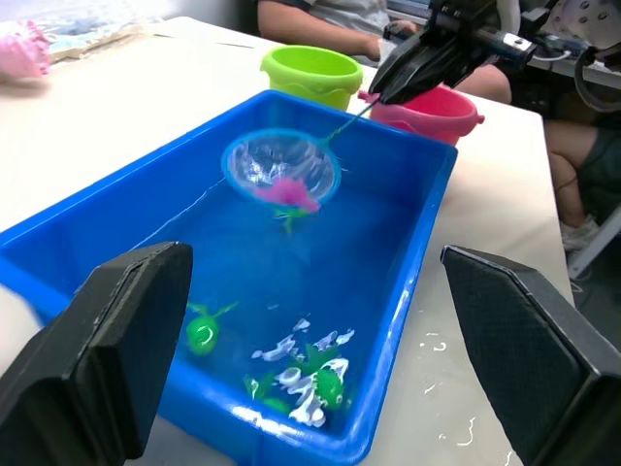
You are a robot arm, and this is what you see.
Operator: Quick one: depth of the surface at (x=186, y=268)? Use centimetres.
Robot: 9.3
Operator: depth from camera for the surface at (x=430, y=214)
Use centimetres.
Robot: 24.0
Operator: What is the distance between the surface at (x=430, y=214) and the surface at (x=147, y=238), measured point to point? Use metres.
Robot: 0.191
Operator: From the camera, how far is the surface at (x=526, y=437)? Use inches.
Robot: 2.6
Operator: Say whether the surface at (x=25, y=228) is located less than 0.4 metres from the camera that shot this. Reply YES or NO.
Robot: YES
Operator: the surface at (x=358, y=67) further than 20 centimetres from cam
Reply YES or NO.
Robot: YES
